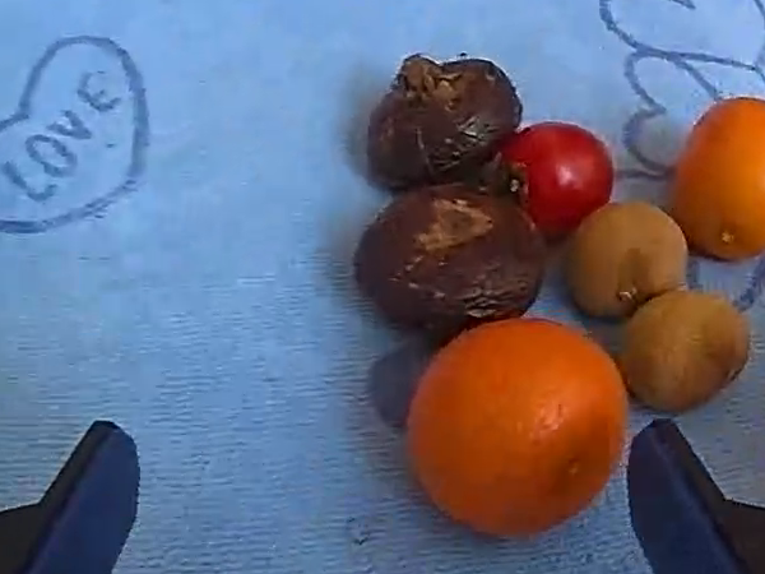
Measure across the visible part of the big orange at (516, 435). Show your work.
Physical size ≈ 3.8 cm
Edge pixels: (516, 319), (516, 536)
Size in pixels = 536 - 319 = 217 px
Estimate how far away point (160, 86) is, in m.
0.225
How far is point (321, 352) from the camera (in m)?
0.167
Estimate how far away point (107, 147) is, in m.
0.207
